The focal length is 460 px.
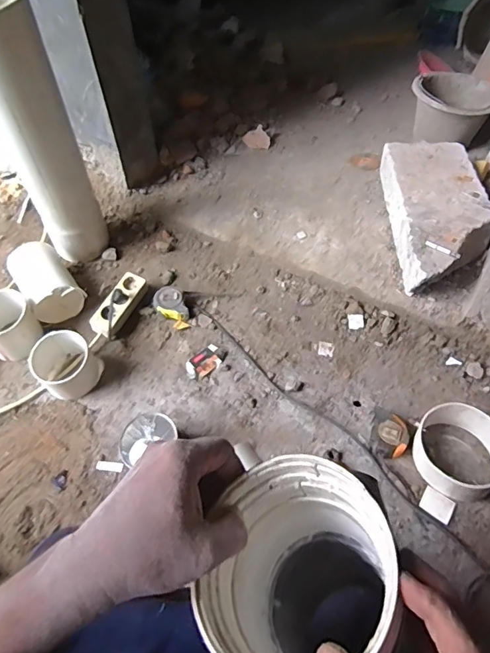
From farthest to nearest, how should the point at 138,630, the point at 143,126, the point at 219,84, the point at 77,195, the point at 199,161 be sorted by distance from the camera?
the point at 219,84 > the point at 199,161 > the point at 143,126 > the point at 77,195 > the point at 138,630

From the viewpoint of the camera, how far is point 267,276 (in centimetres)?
115.4

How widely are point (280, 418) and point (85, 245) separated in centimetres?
66.5

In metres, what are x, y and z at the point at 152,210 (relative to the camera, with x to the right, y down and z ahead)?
(-0.265, -0.334, 1.260)

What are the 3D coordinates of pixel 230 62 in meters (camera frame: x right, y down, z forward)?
(-0.056, -1.013, 1.619)

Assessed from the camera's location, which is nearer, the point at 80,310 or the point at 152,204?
the point at 80,310

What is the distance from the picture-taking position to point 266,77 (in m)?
1.582

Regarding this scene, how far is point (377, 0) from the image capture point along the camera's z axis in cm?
198.0

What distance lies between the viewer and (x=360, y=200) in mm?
1207

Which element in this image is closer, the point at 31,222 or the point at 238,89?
the point at 31,222

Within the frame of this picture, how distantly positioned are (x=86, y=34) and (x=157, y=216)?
48.6cm

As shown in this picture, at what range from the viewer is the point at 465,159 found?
1111 mm

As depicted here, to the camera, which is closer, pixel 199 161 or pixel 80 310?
pixel 80 310

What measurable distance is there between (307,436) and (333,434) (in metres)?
0.049

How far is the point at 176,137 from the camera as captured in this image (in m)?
1.344

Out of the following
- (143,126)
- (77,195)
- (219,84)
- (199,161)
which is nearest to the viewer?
(77,195)

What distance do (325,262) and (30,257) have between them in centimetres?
73.0

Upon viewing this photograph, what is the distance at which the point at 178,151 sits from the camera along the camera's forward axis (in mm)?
1332

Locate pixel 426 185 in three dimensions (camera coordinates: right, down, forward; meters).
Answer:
(0.430, -0.342, 1.064)

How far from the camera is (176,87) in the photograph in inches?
55.45

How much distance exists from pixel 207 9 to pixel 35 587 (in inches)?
98.30

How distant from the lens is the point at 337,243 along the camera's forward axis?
1121 millimetres

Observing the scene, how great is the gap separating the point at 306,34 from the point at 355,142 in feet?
4.047
